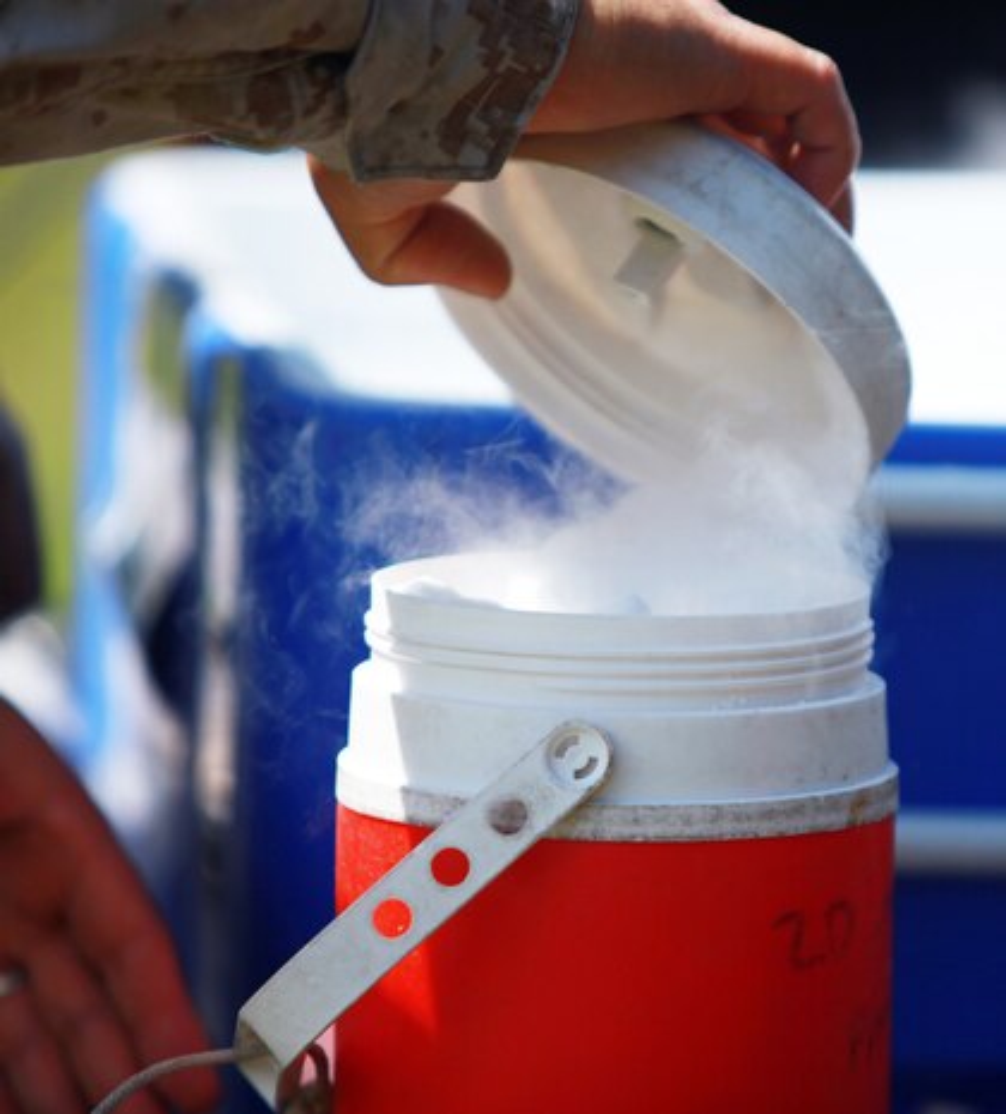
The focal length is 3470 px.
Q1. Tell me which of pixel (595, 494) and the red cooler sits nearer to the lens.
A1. the red cooler

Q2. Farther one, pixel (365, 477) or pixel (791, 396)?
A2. pixel (365, 477)

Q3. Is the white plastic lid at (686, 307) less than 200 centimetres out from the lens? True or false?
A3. true

